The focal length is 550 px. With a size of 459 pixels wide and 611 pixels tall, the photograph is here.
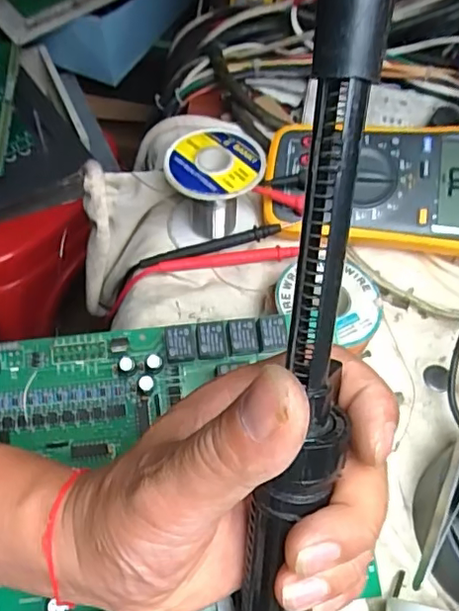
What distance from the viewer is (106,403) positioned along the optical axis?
0.31 meters

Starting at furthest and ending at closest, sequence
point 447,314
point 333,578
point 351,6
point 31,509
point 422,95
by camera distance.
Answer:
1. point 422,95
2. point 447,314
3. point 31,509
4. point 333,578
5. point 351,6

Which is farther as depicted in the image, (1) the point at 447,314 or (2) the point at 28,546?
(1) the point at 447,314

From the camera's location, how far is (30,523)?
201mm

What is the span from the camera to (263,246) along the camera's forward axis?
39.5 centimetres

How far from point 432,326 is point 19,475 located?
0.29 meters

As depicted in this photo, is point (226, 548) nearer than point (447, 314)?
Yes

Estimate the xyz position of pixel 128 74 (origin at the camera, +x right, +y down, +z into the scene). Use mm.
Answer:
(-143, -321, 785)

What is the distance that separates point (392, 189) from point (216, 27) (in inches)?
10.53

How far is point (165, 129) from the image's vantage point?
47.5 centimetres

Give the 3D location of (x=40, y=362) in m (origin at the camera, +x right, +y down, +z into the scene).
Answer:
(-0.110, 0.033, 0.312)

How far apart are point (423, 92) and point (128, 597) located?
46.0 cm

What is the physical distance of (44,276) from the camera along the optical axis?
2.259 ft

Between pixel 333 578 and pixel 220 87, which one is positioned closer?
pixel 333 578

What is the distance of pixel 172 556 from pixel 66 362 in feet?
0.56

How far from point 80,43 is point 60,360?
52.9cm

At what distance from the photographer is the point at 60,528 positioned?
0.20m

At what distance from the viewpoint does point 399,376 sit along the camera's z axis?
37.0cm

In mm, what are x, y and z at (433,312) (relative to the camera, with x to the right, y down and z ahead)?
(140, 6, 393)

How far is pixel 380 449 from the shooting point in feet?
0.59

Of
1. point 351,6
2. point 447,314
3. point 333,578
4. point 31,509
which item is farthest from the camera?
point 447,314

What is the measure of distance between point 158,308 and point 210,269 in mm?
46

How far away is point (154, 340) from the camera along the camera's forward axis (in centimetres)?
32.0
